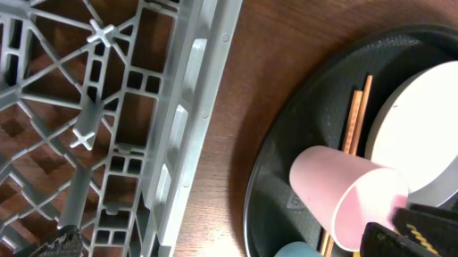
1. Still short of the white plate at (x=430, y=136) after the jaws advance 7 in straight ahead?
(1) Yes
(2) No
1
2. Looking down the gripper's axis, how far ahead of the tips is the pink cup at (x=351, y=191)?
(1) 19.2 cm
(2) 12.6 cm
2
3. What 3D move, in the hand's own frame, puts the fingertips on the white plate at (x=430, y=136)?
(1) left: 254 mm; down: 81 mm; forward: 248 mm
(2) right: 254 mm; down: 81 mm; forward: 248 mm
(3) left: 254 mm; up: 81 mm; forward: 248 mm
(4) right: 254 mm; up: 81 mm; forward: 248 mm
2
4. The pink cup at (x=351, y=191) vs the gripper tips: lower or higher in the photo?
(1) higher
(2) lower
1
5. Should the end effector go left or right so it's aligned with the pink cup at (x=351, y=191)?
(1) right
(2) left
1
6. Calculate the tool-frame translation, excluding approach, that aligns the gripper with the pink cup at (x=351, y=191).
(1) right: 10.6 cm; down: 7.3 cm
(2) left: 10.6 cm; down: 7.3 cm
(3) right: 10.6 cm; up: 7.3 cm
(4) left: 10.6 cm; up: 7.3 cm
1
